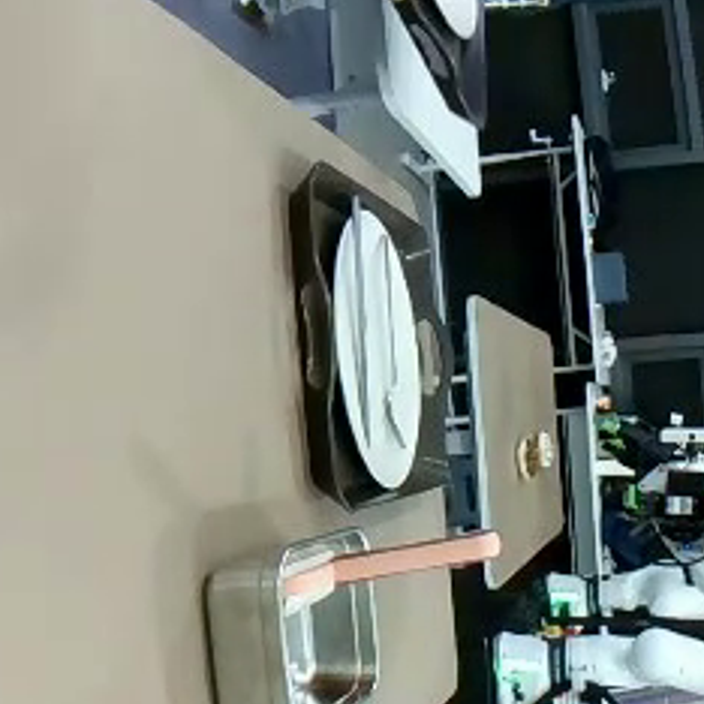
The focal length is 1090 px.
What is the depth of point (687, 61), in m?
4.25
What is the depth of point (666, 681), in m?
2.30
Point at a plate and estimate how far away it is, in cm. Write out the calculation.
Location: (374, 323)
Endpoints: (361, 208), (391, 490)
Size in the image = √((391 − 361)² + (490 − 208)²) = 284 px
Physical size ≈ 25.6 cm
Distance = focal length × physical size ÷ size in the image = 1090 × 25.6 ÷ 284 = 98.3 cm
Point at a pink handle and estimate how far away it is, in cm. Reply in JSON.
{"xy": [365, 564], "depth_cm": 70.6}
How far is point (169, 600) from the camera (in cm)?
61.4
